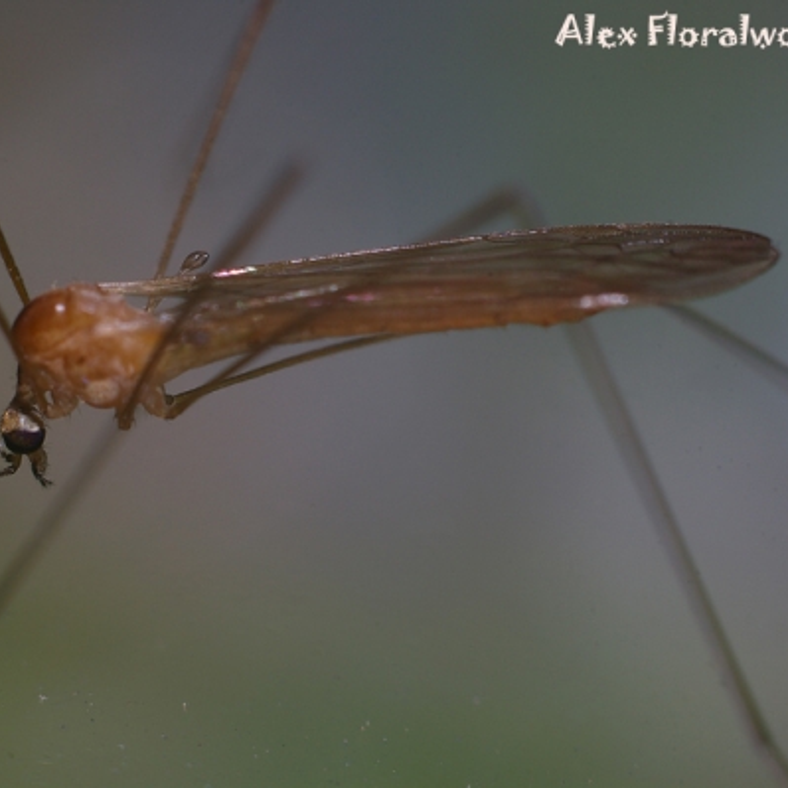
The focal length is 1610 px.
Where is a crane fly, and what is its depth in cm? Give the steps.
Pixel: (348, 303)
Edge pixels: (22, 362), (763, 237)
Span in the image = sqrt((763 - 22)^2 + (362 - 237)^2) = 751 px
True span ≈ 1.4 cm
Depth = focal length * true span / span in the image = 1610 * 1.4 / 751 = 3.0 cm
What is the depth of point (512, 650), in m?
0.03
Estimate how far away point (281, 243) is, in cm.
3.5
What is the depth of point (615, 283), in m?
0.03
